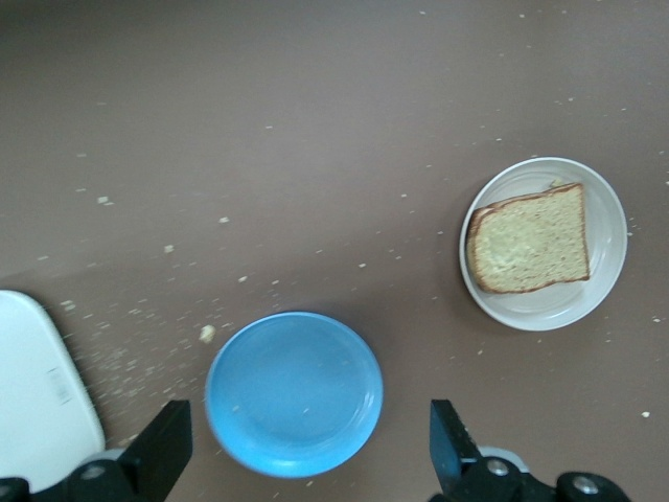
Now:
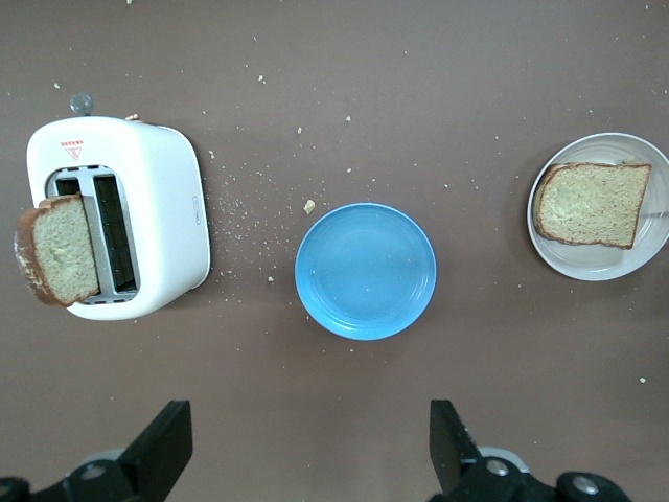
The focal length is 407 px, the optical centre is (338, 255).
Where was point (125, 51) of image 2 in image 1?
out of view
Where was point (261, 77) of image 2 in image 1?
[103, 199]
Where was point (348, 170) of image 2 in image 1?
[242, 279]
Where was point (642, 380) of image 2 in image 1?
[645, 414]
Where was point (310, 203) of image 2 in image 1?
[209, 329]
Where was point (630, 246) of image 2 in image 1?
[588, 276]
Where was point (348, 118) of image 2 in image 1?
[224, 219]
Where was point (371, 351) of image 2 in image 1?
[333, 477]
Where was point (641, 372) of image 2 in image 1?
[641, 407]
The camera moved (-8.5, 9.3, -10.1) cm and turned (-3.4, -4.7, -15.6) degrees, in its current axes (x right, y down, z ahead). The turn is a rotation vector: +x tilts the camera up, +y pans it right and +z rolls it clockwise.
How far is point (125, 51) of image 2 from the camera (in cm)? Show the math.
Match in image 1: out of view, so can't triangulate
Depth by eye ≈ 54.9 cm
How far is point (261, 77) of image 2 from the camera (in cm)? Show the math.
Match in image 1: (103, 199)
Lens distortion: small
With the camera's turn undone = (103, 199) rotated by (3.4, 4.7, 15.6) degrees = (168, 122)
Shift in x = 168 - 261 = -93 px
Pixels from centre = 168 - 338 = -170 px
Depth = (focal length · move right - pixels from centre · move ahead) / shift = (407 · (-8.5) - (-170) · (-10.1)) / (-93) = (-3459.5 - 1717) / (-93) = -5176.5 / (-93) = 55.7 cm
